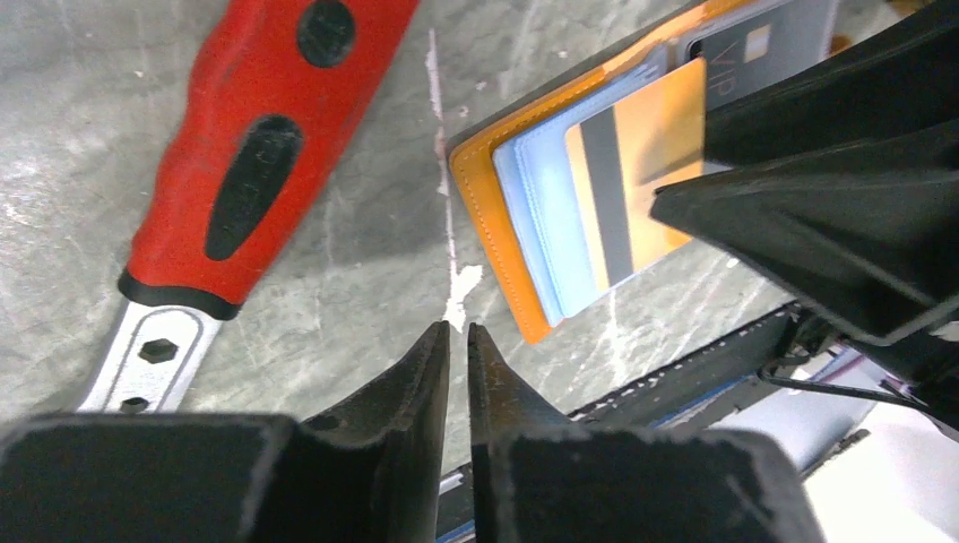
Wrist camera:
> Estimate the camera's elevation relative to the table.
It's 132 millimeters up.
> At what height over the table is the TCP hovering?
The drop is 34 millimeters.
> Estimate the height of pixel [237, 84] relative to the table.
It's 15 millimeters up.
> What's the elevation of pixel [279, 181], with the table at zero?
Its height is 15 millimeters.
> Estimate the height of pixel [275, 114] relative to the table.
It's 15 millimeters up.
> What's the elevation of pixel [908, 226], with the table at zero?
It's 86 millimeters up.
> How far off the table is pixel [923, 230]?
Its height is 89 millimeters.
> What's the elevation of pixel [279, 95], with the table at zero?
Its height is 15 millimeters.
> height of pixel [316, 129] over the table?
Its height is 15 millimeters.
